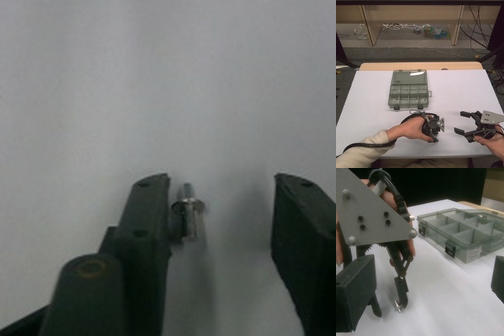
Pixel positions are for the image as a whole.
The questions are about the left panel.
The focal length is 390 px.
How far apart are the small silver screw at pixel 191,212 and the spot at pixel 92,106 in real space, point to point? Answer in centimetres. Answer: Close to 4 cm.
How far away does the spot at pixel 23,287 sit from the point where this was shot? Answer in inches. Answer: 4 in.
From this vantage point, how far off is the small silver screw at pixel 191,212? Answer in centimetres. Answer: 11 cm from the camera.
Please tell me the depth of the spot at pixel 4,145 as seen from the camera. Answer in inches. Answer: 5 in from the camera.
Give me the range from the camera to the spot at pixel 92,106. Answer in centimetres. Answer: Maybe 12 cm.
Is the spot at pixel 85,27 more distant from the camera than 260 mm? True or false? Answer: false
